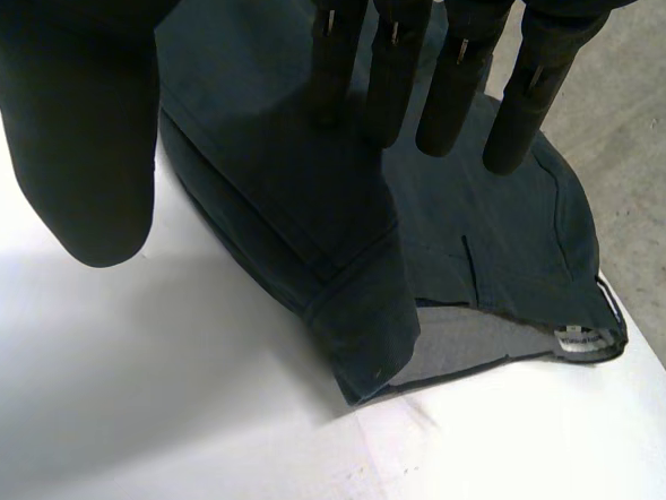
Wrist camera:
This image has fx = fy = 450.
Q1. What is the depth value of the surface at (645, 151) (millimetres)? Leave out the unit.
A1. 575

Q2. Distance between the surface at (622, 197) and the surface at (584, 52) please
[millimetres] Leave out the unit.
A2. 210

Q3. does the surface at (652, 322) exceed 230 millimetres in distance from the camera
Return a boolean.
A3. True

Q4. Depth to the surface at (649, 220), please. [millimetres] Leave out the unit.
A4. 574

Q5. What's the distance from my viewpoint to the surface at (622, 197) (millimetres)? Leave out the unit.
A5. 595

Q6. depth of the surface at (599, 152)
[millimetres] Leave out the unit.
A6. 612

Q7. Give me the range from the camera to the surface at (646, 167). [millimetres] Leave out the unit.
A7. 575

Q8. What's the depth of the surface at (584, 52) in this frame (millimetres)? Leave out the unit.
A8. 618

